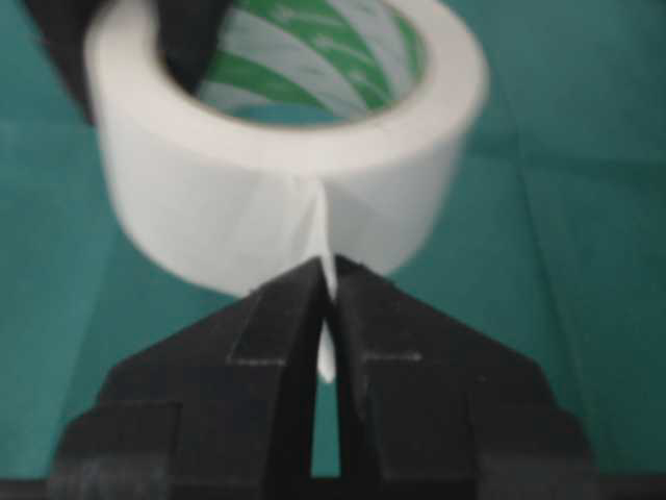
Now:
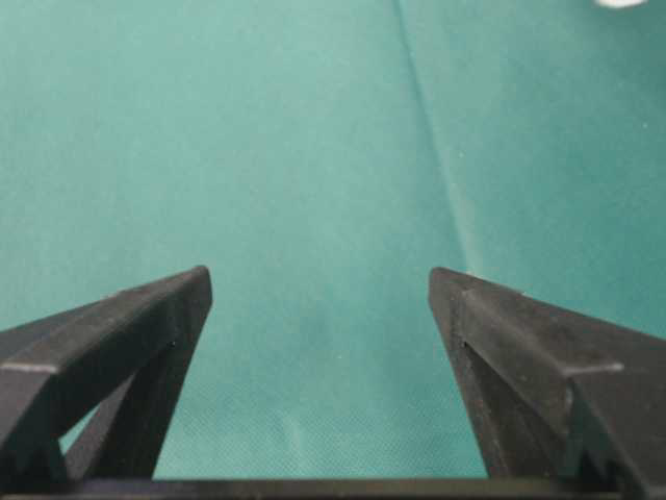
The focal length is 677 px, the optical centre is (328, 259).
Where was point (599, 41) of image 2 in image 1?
out of view
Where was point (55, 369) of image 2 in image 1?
on the gripper
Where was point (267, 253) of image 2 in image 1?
hidden
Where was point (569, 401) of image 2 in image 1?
on the gripper
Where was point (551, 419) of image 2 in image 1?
on the gripper
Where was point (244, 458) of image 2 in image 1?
out of view
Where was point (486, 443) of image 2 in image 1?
on the gripper
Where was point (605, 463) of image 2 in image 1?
on the gripper
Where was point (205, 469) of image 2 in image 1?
out of view
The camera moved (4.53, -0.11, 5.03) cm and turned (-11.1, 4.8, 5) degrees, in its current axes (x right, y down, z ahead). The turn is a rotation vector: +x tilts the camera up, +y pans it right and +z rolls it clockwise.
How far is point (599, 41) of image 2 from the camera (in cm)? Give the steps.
Match in image 1: out of view, so can't triangulate
Depth by eye ≈ 37.0 cm
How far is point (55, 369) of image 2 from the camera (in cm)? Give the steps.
Match in image 1: it moves with the camera, so can't triangulate
Depth by eye ≈ 8.8 cm
